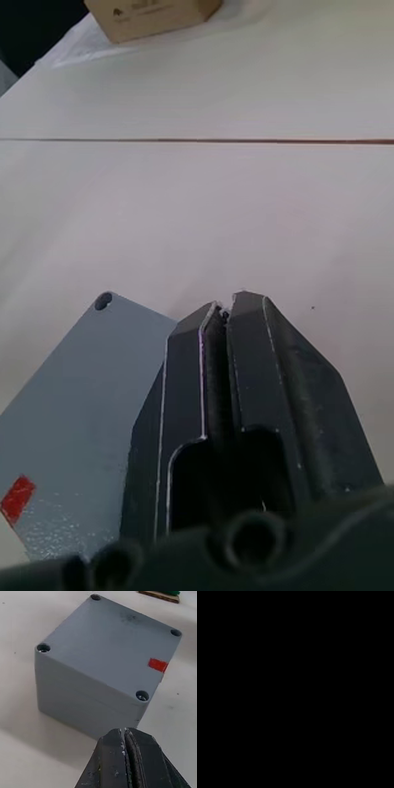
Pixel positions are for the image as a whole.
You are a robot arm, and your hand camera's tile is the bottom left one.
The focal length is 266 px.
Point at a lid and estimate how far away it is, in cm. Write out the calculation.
Location: (111, 636)
Endpoints: (64, 621), (165, 668)
Size in pixels = √((165 − 64)² + (668 − 621)²) = 111 px
Real size ≈ 6.9 cm
Distance from the camera = focal length × real size / size in pixels = 266 × 6.9 / 111 = 16.5 cm
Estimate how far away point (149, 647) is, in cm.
16.7
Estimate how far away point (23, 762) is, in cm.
16.4
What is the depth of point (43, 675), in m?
0.158
